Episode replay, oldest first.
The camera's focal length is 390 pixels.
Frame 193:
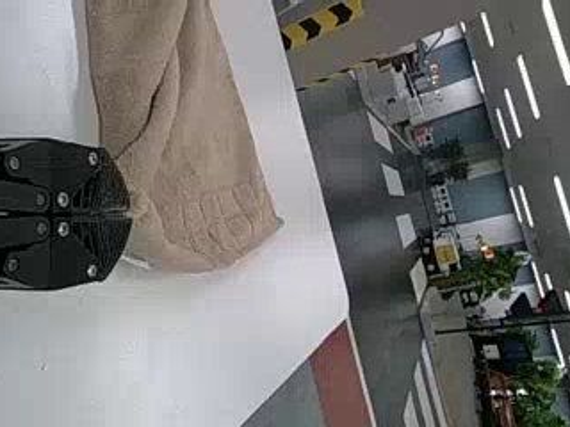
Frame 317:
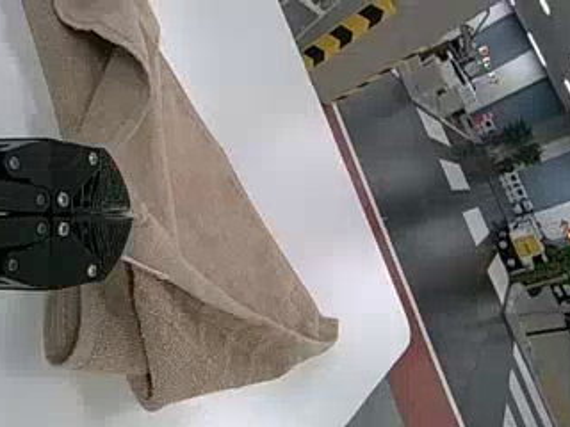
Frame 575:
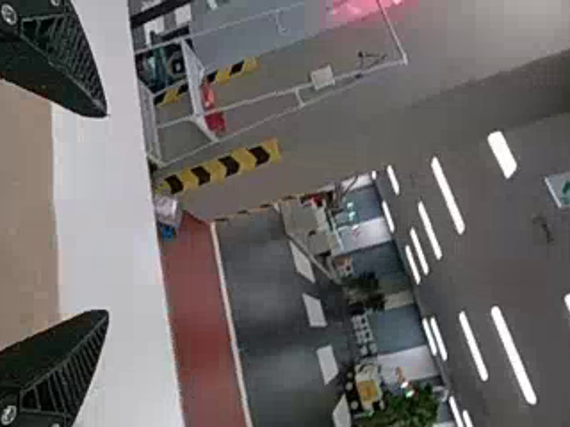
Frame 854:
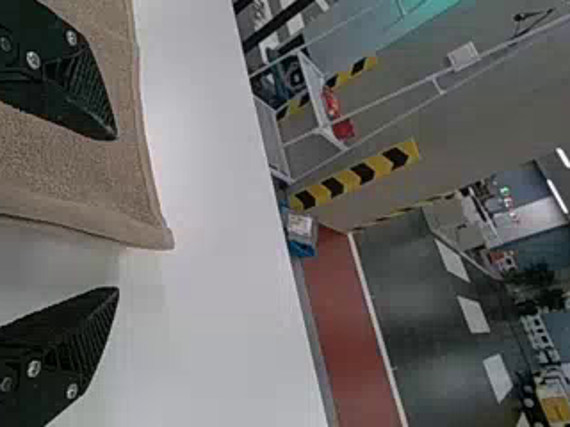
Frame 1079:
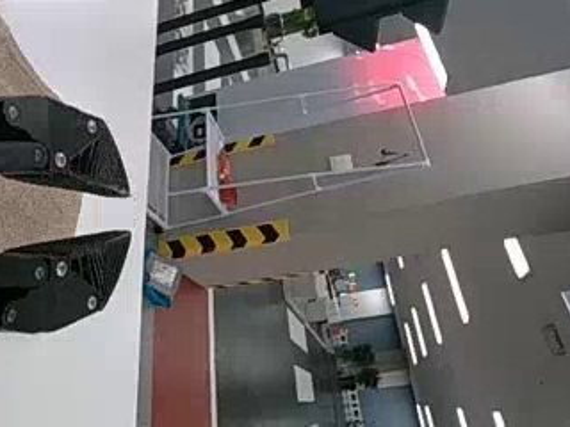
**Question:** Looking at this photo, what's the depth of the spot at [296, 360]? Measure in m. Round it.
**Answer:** 6.6

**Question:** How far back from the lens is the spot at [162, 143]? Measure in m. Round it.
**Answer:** 2.6

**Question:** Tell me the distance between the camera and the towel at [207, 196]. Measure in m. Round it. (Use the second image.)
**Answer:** 0.4

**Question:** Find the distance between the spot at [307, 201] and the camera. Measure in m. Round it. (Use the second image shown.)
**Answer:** 0.5

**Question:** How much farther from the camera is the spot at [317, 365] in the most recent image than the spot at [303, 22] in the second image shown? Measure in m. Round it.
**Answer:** 6.8

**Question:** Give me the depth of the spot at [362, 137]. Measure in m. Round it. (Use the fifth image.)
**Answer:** 2.3

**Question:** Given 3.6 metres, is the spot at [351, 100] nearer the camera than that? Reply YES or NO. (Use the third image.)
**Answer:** YES.

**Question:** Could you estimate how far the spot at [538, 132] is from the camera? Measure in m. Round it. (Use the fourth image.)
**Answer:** 2.1

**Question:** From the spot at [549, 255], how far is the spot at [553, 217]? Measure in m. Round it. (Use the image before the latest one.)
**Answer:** 1.4

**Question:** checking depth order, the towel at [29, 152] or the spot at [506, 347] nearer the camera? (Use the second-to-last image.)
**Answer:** towel at [29, 152]

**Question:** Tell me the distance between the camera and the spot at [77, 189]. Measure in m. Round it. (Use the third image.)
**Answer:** 0.4

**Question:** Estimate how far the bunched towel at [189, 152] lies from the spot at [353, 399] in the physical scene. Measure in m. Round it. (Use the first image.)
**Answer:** 3.0

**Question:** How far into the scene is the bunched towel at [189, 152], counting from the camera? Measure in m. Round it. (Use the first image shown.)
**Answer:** 0.4

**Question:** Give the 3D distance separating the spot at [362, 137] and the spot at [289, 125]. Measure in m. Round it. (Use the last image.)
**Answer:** 0.5

